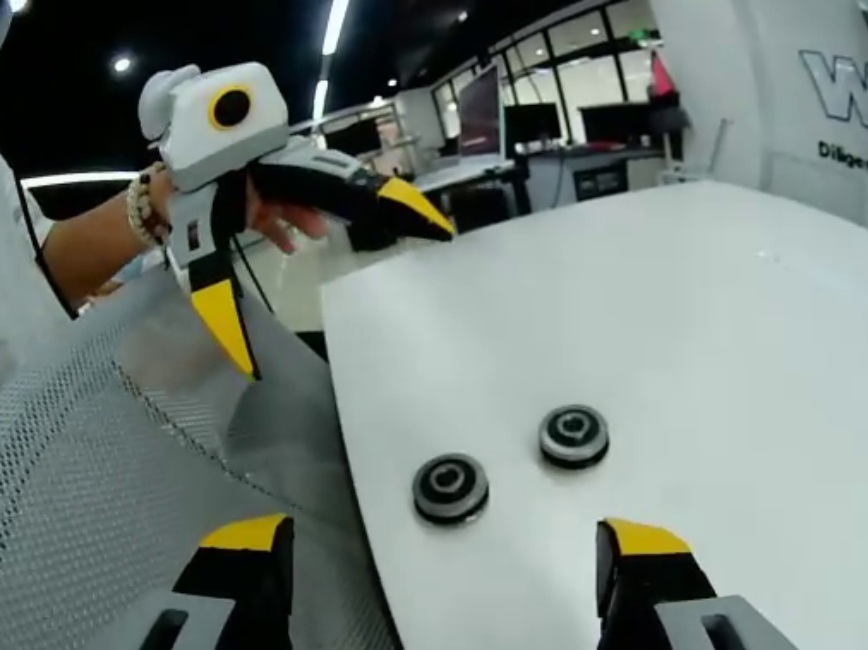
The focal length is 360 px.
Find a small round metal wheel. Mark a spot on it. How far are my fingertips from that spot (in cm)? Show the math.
Where the fingertips would meet: pixel (456, 509), depth ~ 12.5 cm
Small round metal wheel: pixel (450, 489), depth ~ 17.9 cm
Ahead = object depth - fingertip depth = 17.9 - 12.5 = 5.4 cm
Right of the fingertips ~ -0.2 cm
Down from the fingertips ~ 1.4 cm
Total distance = sqrt(ahead**2 + right**2 + down**2) = sqrt(5.4**2 + (-0.2)**2 + 1.4**2) = 5.6 cm
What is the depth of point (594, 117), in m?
2.838
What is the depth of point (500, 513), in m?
0.182
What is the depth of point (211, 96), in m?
0.125
